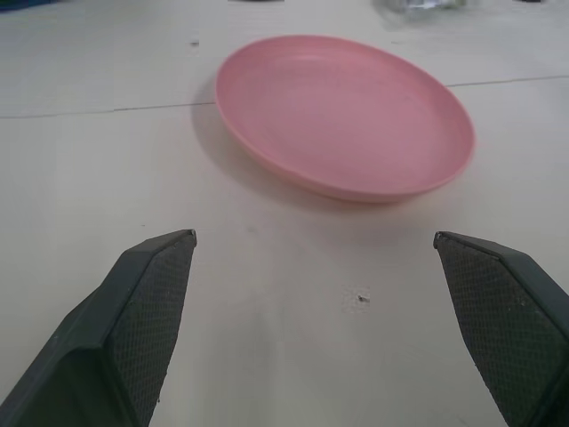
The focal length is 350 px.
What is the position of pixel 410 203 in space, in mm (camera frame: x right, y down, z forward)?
(85, -8, 237)

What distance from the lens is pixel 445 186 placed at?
0.843 ft

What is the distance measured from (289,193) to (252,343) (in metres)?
0.100

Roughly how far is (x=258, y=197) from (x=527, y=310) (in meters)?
0.170

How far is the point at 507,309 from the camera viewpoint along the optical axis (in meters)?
0.071

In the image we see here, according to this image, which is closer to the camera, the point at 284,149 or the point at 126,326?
the point at 126,326

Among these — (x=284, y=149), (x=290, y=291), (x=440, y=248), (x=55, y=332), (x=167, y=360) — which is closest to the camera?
(x=55, y=332)

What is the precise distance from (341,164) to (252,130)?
67 mm

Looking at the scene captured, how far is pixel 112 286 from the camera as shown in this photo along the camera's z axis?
6.6 centimetres

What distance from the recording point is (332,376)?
0.510 ft

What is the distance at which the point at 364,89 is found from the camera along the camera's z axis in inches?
12.30

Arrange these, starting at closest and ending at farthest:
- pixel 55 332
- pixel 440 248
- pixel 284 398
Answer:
pixel 55 332, pixel 440 248, pixel 284 398

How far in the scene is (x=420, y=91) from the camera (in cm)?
30.2

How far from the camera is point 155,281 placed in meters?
0.073

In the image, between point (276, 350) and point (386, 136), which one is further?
point (386, 136)

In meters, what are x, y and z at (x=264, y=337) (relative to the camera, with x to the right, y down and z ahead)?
(-0.010, 0.057, 0.163)

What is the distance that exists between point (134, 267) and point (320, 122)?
0.223 meters

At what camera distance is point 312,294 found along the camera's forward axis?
0.182 metres

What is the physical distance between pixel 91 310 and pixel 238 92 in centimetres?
23.2

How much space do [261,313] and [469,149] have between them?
0.181m

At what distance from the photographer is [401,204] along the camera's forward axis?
9.26 inches

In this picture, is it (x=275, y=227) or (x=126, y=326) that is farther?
(x=275, y=227)

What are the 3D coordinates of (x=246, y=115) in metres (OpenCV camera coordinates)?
(-0.028, -0.073, 0.256)
